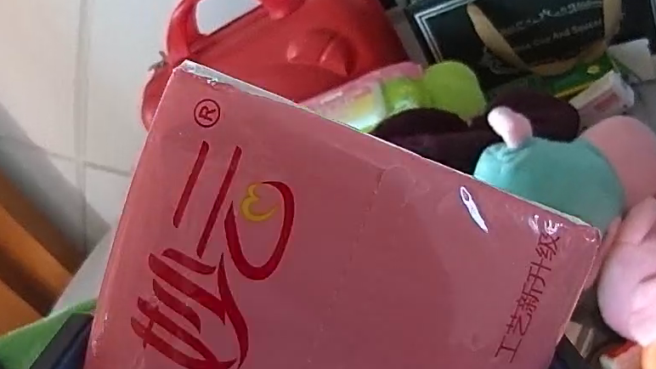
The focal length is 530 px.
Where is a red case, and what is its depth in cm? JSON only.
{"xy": [319, 31], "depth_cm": 50.3}
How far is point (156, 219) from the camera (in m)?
0.089
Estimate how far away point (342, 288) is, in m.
0.088
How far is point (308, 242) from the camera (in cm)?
8.8
